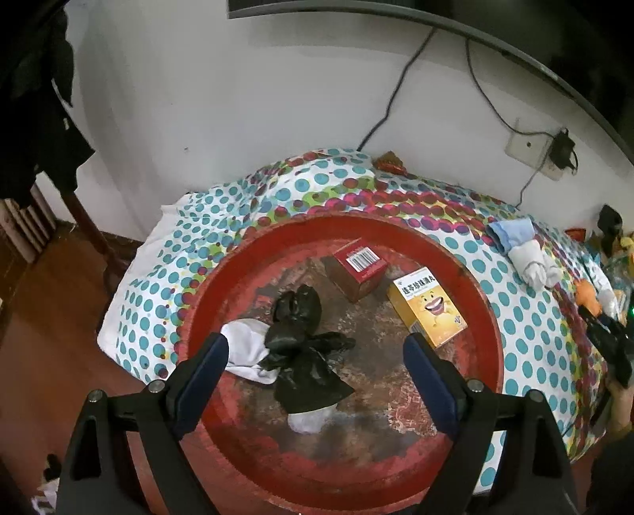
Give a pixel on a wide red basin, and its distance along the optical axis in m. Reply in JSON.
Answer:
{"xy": [491, 329], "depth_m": 0.211}

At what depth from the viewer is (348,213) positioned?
1.009 feet

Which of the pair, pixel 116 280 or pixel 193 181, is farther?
pixel 116 280

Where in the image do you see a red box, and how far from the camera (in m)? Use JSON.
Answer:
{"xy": [359, 269], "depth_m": 0.245}

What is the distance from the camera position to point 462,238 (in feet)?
1.119

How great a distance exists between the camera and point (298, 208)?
368mm

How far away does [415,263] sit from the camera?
308mm

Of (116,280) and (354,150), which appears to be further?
(116,280)

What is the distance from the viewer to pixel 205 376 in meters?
0.080

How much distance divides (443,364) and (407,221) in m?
0.314

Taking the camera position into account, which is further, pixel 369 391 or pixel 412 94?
pixel 412 94

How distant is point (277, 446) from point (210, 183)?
2.134 ft

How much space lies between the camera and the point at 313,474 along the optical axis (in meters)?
0.162

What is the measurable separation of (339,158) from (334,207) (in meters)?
0.118

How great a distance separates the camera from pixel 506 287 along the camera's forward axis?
0.286 m

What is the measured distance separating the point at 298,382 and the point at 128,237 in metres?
1.329

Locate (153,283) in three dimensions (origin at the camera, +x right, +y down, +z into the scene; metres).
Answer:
(-0.311, 0.027, 0.392)

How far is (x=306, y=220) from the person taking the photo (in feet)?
0.984

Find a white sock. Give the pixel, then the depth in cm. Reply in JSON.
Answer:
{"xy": [248, 349], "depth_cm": 19.3}

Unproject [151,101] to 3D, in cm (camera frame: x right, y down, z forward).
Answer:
(-43.0, -44.0, 41.5)

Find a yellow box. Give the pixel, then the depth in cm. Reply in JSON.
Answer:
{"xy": [430, 311], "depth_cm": 23.2}

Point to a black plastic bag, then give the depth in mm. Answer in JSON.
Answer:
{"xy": [305, 349], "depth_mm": 180}
